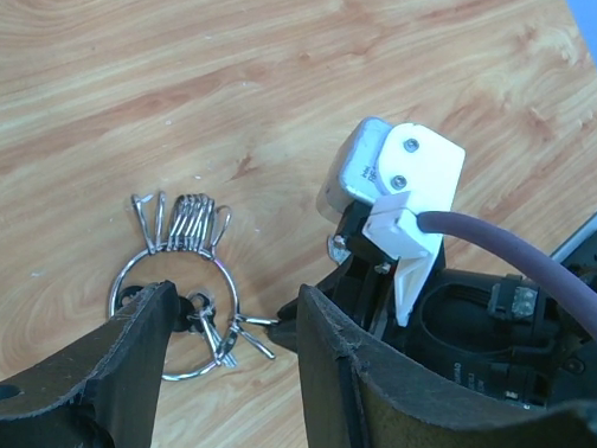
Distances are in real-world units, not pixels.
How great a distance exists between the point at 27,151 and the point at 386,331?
0.713ft

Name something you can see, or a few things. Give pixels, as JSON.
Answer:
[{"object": "keyring", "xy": [140, 261]}]

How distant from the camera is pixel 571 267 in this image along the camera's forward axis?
1.694 ft

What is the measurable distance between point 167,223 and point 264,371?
4.54 inches

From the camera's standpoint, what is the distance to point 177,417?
295 mm

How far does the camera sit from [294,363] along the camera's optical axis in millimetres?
346

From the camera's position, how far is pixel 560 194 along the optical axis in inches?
22.06

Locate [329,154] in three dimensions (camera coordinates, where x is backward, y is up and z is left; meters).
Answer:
(-0.400, 0.053, -0.023)

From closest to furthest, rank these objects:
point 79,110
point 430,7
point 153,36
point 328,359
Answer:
point 328,359, point 79,110, point 153,36, point 430,7

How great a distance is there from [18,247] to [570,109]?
581 mm

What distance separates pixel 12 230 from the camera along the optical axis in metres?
0.264

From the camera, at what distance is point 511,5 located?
0.580 meters

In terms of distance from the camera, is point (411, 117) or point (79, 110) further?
point (411, 117)

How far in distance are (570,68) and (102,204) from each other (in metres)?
0.558

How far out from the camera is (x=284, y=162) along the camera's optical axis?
37.5 cm

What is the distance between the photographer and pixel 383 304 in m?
0.229

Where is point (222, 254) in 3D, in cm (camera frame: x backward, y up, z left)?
(-33.2, -2.0, 5.1)

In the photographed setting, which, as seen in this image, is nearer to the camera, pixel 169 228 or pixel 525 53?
pixel 169 228
